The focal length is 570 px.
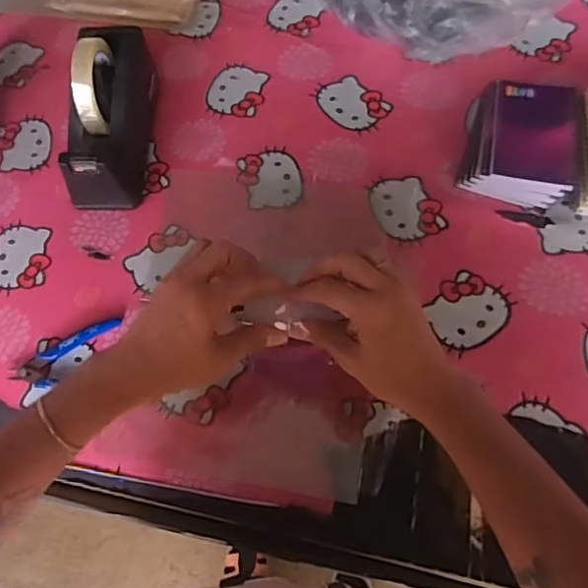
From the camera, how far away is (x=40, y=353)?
58.6 centimetres

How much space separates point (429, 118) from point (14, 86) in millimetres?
552

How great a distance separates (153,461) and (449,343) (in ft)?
1.03

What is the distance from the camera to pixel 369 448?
0.55m

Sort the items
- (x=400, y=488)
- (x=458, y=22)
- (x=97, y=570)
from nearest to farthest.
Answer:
(x=400, y=488), (x=458, y=22), (x=97, y=570)

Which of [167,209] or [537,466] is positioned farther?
[167,209]

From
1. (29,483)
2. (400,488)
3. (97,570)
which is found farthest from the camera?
(97,570)

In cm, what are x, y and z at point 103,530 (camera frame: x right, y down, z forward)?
(-45.1, 55.2, 136.1)

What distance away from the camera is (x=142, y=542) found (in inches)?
53.23

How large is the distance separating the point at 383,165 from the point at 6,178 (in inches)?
18.17

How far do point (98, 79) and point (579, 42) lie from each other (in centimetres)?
60.0

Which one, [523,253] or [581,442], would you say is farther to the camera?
[523,253]

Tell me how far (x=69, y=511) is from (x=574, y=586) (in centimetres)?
126.2

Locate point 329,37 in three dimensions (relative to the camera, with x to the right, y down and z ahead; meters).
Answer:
(0.047, -0.343, 0.746)

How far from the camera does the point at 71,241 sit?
0.64 meters

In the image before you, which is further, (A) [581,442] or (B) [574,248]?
(B) [574,248]

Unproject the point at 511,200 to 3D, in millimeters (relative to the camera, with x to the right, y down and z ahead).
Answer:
(238, -106, 645)

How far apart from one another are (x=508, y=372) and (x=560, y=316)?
8.4 centimetres

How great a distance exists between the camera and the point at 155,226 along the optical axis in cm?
64.3

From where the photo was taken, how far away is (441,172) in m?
0.66

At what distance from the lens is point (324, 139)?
2.251 feet

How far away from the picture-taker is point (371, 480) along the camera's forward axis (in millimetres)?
540

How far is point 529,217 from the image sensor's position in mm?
640
